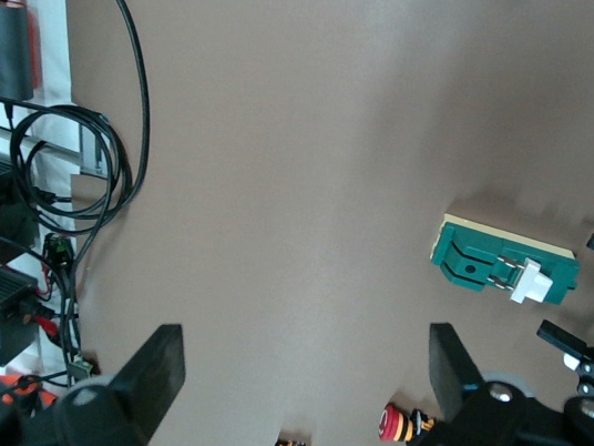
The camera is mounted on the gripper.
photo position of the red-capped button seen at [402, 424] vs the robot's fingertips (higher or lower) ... Lower.
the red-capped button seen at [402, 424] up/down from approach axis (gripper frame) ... 260 millimetres down.
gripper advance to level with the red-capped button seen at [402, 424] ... 304 millimetres.
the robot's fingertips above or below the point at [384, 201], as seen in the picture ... Below.
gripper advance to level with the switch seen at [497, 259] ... 192 millimetres.
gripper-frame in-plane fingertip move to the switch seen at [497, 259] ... 150 millimetres right and 28 millimetres down.
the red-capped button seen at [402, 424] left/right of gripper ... Right.
